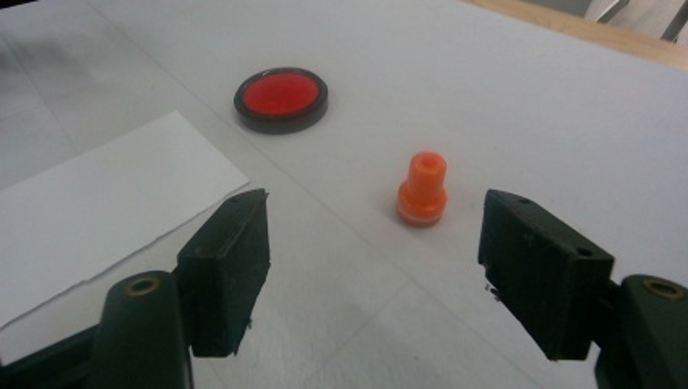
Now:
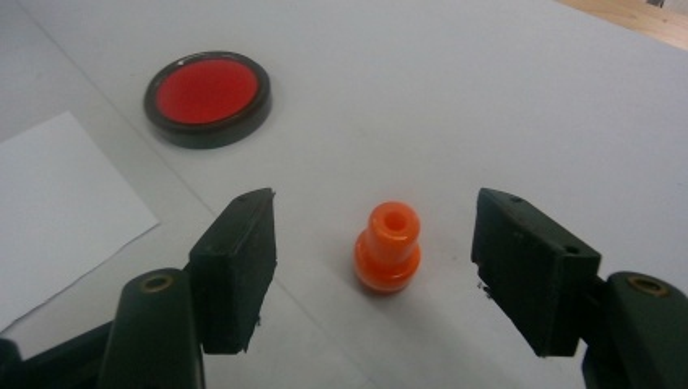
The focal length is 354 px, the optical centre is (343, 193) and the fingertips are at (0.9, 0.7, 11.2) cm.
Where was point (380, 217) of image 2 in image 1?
[418, 159]
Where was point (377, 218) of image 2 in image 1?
[416, 160]
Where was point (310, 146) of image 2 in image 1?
[359, 133]
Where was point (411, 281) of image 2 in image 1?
[439, 218]
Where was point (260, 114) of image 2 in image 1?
[320, 111]
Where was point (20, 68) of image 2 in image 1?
[137, 84]
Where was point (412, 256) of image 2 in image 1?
[441, 195]
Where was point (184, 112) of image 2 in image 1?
[264, 107]
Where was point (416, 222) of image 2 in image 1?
[443, 163]
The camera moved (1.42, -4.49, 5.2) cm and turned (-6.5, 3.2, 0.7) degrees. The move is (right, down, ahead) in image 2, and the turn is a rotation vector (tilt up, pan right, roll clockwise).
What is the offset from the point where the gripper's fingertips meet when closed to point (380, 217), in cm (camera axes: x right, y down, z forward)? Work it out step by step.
In image 1: (418, 159)
Lens distortion: small
With the camera's turn undone = (418, 159) rotated by (6.5, -3.2, -0.7) degrees = (398, 118)
Parallax in y = 118 - 217 = -99 px
Pixels from centre = 118 - 193 = -75 px
Depth = (focal length · move down - pixels from centre · move ahead) / parallax = (354 · (-4.49) - (-75) · 5.2) / (-99) = (-1589.46 - (-390)) / (-99) = -1199.46 / (-99) = 12.1 cm
Right of the camera = (x - centre x) · depth / focal length = (380 - 343) · 12.1 / 354 = 1.3 cm
Down from the camera = (y - centre y) · depth / focal length = (217 - 193) · 12.1 / 354 = 0.8 cm
From the fingertips = (right, down, depth) - fingertips = (1.3, 0.8, 12.1) - (0.9, 0.7, 11.2) = (0.4, 0.1, 0.9) cm
Would closing now pinch that exact spot? maybe
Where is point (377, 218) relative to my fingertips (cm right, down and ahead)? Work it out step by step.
In image 1: (416, 160)
Lens distortion: small
With the camera's turn undone = (416, 160) rotated by (6.5, -3.2, -0.7) degrees = (396, 119)
Parallax in y = 119 - 218 = -99 px
Pixels from centre = 119 - 193 = -74 px
Depth = (focal length · move down - pixels from centre · move ahead) / parallax = (354 · (-4.49) - (-74) · 5.2) / (-99) = (-1589.46 - (-384.8)) / (-99) = -1204.66 / (-99) = 12.2 cm
Right of the camera = (x - centre x) · depth / focal length = (377 - 343) · 12.2 / 354 = 1.2 cm
Down from the camera = (y - centre y) · depth / focal length = (218 - 193) · 12.2 / 354 = 0.9 cm
From the fingertips = (right, down, depth) - fingertips = (1.2, 0.9, 12.2) - (0.9, 0.7, 11.2) = (0.3, 0.2, 1.0) cm
Would closing now pinch that exact spot? maybe
